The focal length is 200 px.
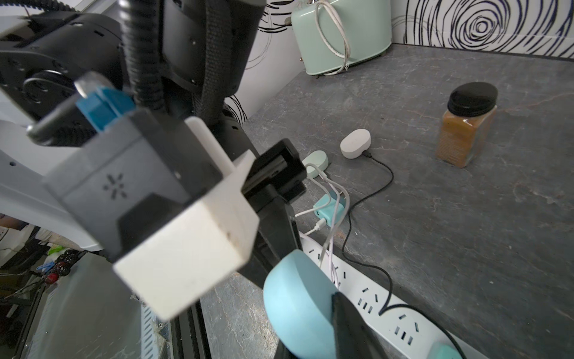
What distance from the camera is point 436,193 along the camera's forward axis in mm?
343

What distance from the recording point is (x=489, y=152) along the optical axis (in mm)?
344

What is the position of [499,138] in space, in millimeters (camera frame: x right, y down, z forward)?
(379, -65, 356)

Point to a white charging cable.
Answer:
(325, 246)

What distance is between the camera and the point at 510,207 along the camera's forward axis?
287 millimetres

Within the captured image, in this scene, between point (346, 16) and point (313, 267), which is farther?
point (346, 16)

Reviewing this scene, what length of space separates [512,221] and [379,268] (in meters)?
0.192

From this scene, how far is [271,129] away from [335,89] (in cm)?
23.3

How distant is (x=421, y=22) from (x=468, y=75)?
0.191 m

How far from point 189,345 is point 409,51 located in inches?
30.25

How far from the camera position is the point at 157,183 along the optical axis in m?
0.050

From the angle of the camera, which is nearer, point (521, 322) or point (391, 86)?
point (521, 322)

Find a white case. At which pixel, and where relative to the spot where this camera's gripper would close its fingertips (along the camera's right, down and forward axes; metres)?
(356,145), offset (0.148, -0.116, 0.333)

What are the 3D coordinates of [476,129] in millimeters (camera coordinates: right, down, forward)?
(259, -62, 273)

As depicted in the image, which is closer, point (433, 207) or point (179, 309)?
point (179, 309)

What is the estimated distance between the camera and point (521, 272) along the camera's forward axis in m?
0.251

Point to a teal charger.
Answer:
[329,208]

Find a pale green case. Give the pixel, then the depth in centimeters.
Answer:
[316, 160], 40.4 centimeters

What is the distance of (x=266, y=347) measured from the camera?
0.269 m

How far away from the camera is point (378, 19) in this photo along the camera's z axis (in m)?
0.535

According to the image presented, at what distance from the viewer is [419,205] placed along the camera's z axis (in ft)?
1.138
